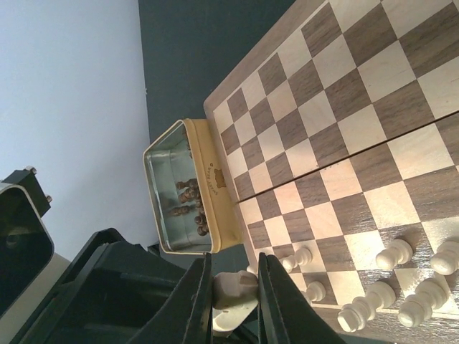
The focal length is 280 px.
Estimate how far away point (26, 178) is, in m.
0.117
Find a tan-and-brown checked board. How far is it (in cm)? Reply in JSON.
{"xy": [366, 73], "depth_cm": 20.0}
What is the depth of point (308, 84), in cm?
24.1
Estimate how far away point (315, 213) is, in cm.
25.3
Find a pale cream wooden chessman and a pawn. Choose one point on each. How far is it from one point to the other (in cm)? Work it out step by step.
Pale cream wooden chessman: pixel (354, 314), depth ≈ 18.1 cm
Pawn: pixel (397, 254), depth ≈ 18.4 cm
Offset in the image plane ≈ 4.9 cm
Depth offset = 18.4 - 18.1 = 0.3 cm
Straight-line distance = sqrt(offset in the image plane^2 + depth offset^2) = sqrt(4.9^2 + 0.3^2) = 4.9 cm
